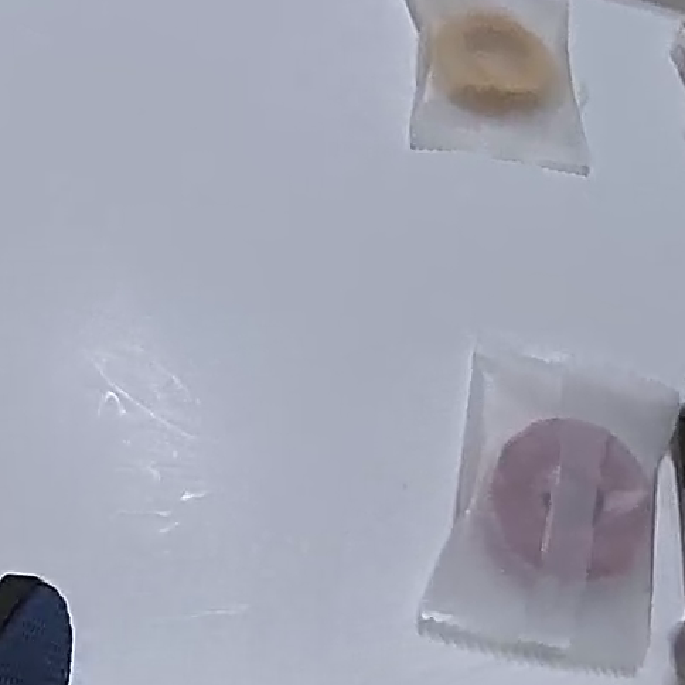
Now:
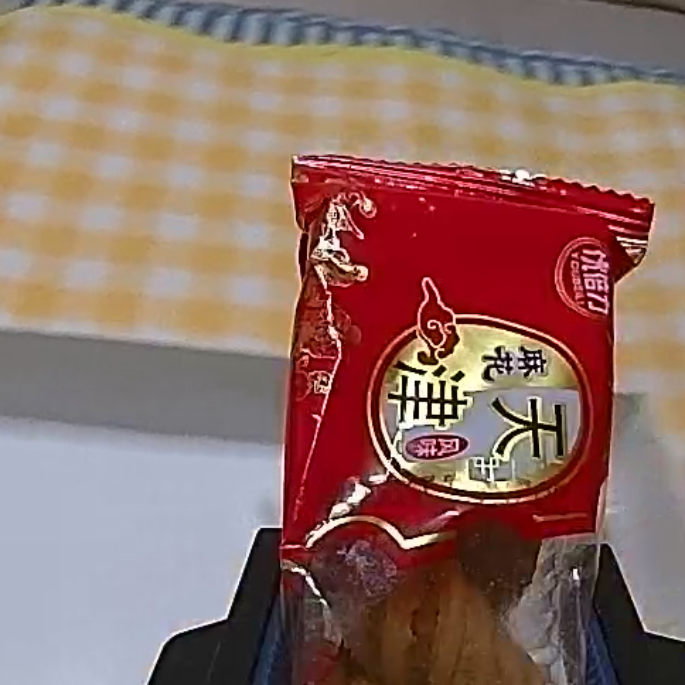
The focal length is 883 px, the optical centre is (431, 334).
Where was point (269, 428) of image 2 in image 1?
out of view
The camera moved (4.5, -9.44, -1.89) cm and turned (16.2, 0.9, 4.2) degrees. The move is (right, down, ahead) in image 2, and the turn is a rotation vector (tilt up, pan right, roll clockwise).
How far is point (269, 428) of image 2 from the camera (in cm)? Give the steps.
In image 1: out of view, so can't triangulate
Estimated depth ≈ 33.3 cm
